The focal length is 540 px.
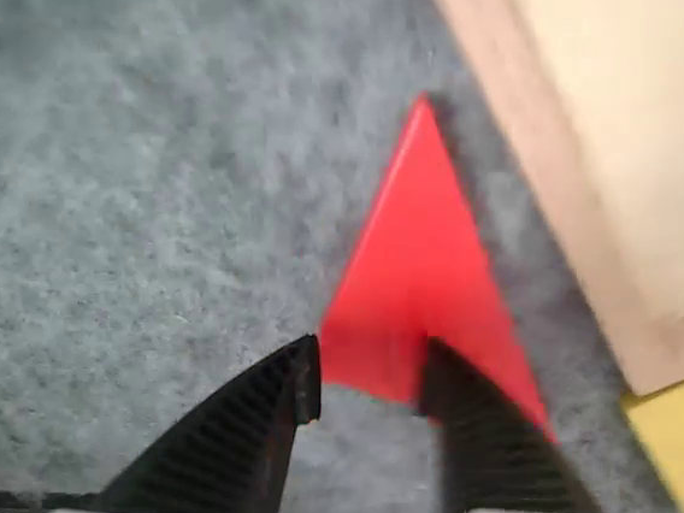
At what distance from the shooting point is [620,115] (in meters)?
0.107

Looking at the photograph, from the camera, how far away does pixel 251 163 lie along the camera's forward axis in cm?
11.7

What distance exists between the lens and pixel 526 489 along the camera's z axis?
0.082 m

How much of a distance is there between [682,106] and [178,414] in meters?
0.140

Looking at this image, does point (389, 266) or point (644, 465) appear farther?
point (644, 465)

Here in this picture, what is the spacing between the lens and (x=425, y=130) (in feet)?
0.358

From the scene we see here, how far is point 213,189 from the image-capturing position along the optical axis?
4.74 inches

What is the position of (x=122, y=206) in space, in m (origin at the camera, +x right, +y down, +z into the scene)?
(-0.049, -0.011, 0.124)

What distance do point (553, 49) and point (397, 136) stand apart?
0.033 meters

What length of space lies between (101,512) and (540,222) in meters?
0.098

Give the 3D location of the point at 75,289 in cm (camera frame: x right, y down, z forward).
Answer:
(-6.4, 0.8, 13.4)

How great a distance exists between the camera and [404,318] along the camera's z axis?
0.123m

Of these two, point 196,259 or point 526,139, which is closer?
point 526,139

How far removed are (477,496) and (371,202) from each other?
0.063 meters

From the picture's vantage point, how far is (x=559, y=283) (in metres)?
0.126

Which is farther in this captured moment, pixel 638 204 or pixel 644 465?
pixel 644 465

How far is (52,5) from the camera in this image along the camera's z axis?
106mm

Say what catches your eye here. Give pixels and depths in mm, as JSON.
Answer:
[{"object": "flat red triangle", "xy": [417, 257], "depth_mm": 120}]
